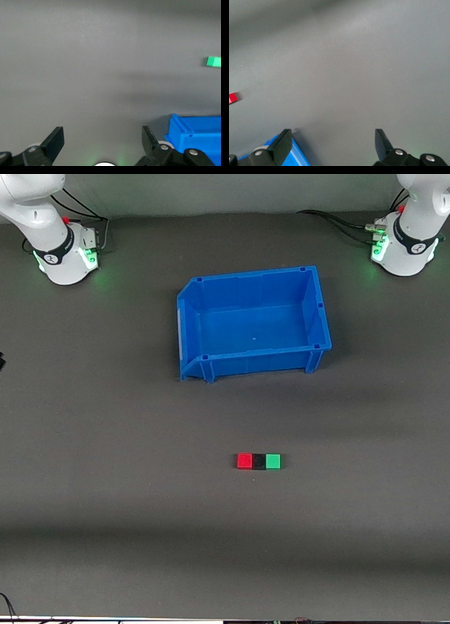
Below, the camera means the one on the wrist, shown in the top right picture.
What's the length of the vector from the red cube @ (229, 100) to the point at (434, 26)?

0.870 m

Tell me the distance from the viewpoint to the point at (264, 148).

0.528 m

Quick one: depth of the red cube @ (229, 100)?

0.570 m

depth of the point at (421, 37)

0.560 m

